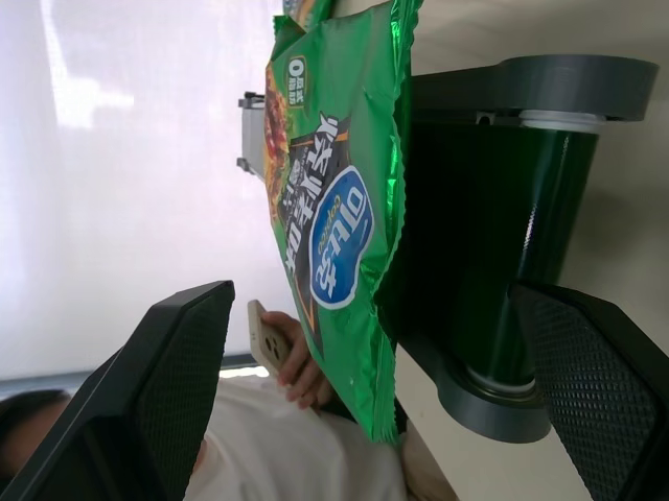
What depth does the camera see the spot at (x=180, y=459) at?
Approximately 0.07 m
Where along the depth axis is the spot at (x=578, y=432), counting from the camera?
Approximately 0.08 m
What's the depth of the spot at (x=613, y=413) in this frame?
Approximately 0.07 m
Compute the depth of the spot at (x=614, y=62) in camera coordinates.
Approximately 0.09 m
